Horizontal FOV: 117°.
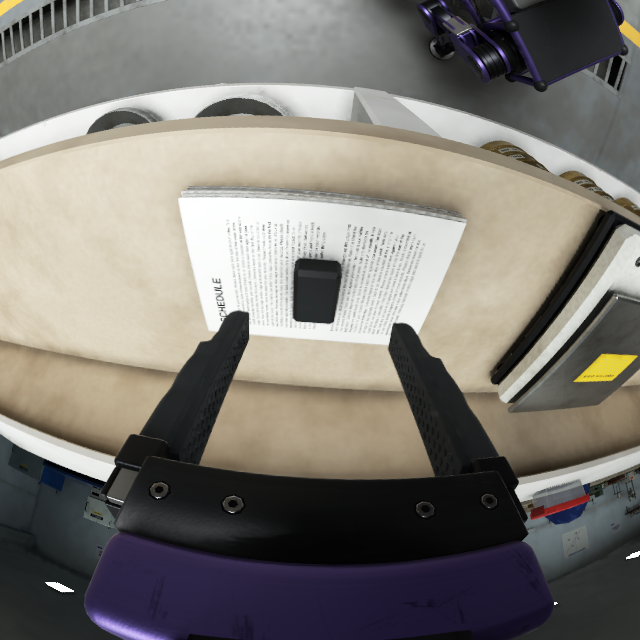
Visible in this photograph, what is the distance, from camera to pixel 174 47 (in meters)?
0.750

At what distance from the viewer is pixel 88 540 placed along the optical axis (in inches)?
120.30

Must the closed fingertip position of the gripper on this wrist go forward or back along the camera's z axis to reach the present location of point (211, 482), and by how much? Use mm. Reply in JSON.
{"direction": "back", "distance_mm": 114}

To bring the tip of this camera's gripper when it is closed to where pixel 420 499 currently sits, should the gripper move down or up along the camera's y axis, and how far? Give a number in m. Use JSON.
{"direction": "down", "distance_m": 0.030}

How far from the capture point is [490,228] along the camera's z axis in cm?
31.9

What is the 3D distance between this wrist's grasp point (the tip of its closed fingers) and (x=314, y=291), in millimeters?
170

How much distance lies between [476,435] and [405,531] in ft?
0.166

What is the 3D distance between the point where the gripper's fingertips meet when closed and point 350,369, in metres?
0.385

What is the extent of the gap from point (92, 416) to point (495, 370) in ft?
2.608

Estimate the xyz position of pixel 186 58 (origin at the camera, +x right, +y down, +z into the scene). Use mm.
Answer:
(-486, -951, 791)

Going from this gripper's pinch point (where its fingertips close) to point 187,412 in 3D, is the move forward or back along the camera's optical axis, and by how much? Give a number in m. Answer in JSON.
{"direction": "back", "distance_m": 0.081}

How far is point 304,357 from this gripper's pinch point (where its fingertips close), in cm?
35.6

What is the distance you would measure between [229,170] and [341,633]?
335mm

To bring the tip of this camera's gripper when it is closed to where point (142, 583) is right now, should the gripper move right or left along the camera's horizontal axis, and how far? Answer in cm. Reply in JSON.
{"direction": "left", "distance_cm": 2.8}

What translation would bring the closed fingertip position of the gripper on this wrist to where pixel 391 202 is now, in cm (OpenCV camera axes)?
(7.4, -12.7, 13.5)

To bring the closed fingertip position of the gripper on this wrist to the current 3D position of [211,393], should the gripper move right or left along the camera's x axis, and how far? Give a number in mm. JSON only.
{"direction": "left", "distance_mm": 38}

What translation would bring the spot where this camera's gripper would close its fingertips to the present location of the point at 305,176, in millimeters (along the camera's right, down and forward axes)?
(-15, -148, 122)

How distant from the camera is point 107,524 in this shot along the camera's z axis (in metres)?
2.624

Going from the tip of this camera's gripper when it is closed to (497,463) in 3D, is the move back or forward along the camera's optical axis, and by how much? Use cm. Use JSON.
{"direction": "back", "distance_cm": 9.6}

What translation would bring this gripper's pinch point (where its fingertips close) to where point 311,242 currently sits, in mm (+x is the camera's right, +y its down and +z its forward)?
(-9, -87, 154)
